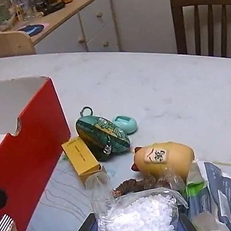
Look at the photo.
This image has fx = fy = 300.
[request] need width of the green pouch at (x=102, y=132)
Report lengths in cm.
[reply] 4.9 centimeters
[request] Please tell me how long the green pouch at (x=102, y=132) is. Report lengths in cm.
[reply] 7.6 centimeters
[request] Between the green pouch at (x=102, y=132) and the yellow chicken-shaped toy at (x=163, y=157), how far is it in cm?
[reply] 9.8 centimeters
